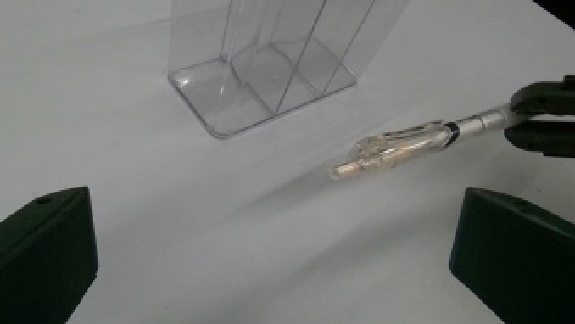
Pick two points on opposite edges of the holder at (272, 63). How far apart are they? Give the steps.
Real size: about 12.7 cm
Edge pixels: (170, 66), (365, 66)
Size in the image = 365 - 170 = 195 px
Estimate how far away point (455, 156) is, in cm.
25.0
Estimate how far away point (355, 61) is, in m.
0.233
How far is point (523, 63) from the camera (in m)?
0.351
